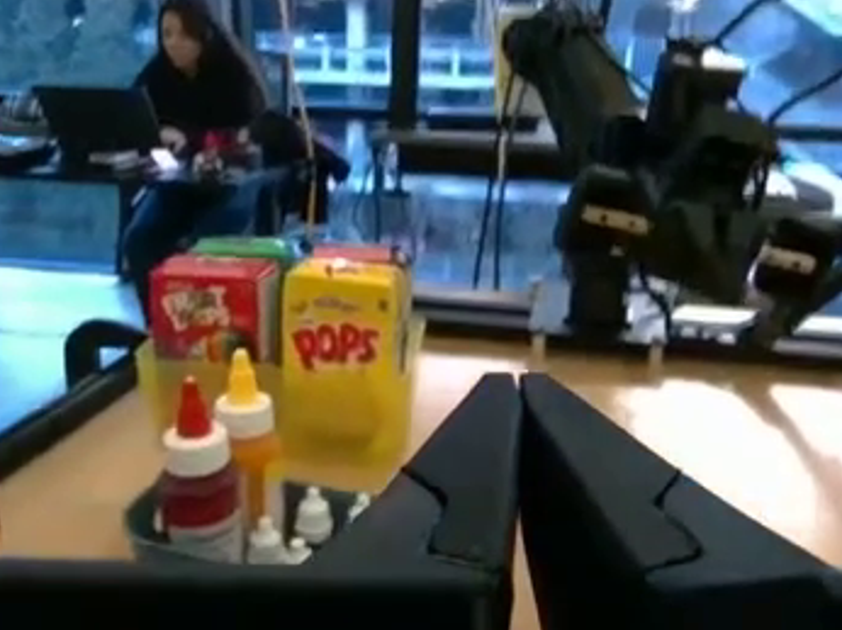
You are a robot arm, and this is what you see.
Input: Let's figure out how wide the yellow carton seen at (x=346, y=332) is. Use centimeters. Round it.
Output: 8cm
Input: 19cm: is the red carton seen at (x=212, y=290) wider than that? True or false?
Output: false
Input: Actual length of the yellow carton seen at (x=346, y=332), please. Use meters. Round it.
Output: 0.13m
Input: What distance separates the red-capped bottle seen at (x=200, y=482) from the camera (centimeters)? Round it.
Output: 34cm
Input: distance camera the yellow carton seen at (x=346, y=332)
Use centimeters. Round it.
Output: 51cm
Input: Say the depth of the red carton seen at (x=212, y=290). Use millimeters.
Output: 508mm
